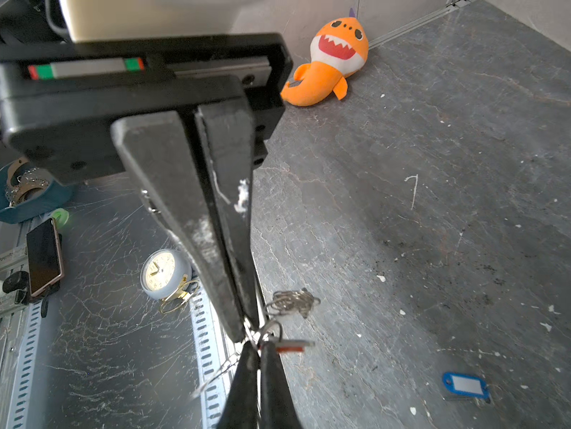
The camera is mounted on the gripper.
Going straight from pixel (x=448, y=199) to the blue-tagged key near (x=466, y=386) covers 26 cm.
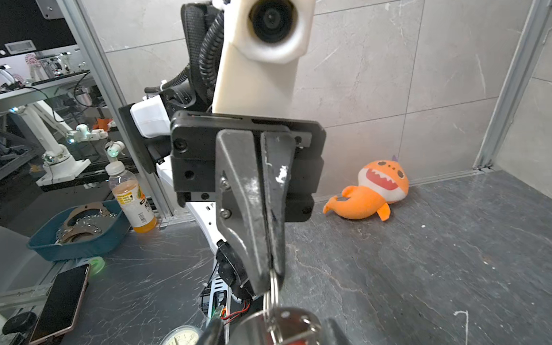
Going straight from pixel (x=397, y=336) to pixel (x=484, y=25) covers 71 cm.
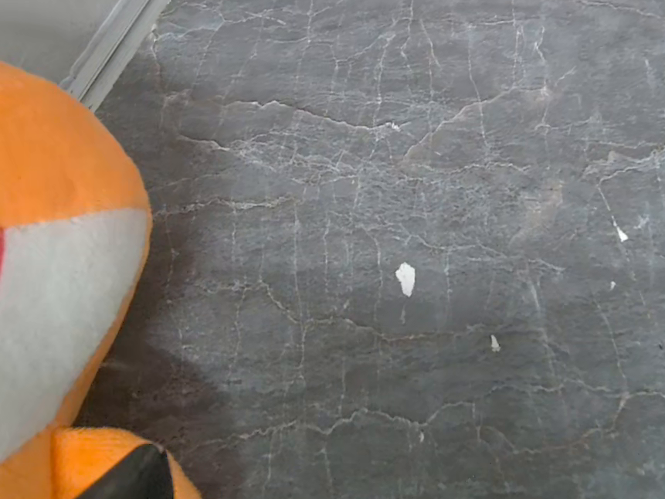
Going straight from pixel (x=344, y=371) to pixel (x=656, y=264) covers 10 cm.
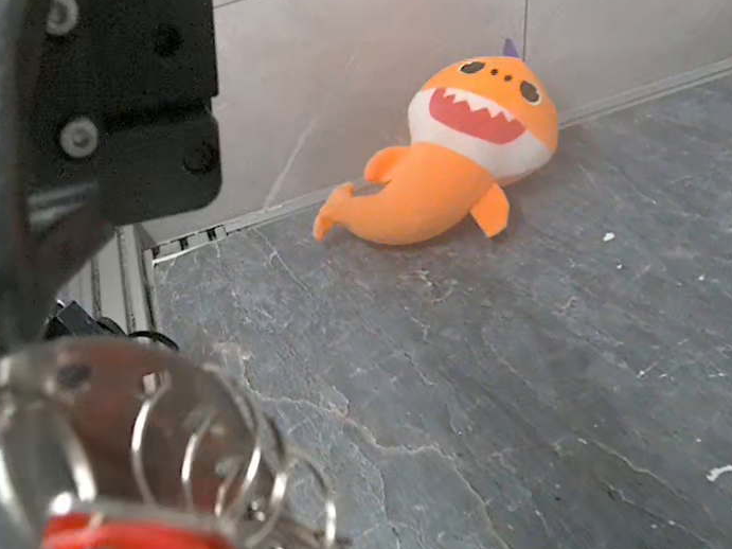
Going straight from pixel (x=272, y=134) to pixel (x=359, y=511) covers 39 cm.
